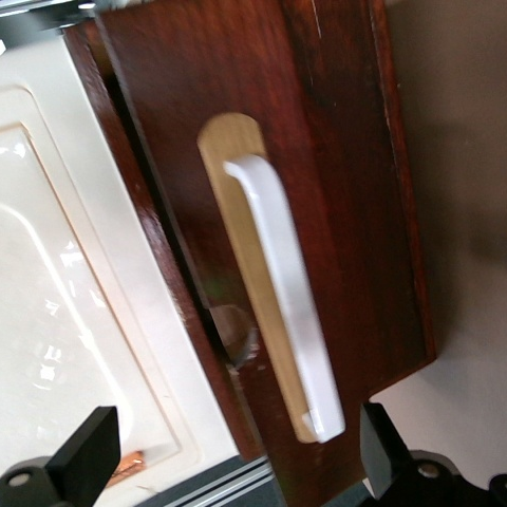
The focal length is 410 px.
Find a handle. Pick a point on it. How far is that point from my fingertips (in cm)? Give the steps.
Where the fingertips would meet: at (236, 390), depth ≈ 16.3 cm
Handle: at (290, 306), depth ≈ 19.6 cm
Forward = object depth − fingertip depth = 19.6 − 16.3 = 3.3 cm
Right of the fingertips ≈ 2.3 cm
Down from the fingertips ≈ -3.0 cm
Straight-line distance = √(forward² + right² + down²) = √(3.3² + 2.3² + (-3.0)²) = 5.0 cm
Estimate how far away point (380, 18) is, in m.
0.283
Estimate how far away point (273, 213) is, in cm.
17.7
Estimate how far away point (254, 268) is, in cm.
21.2
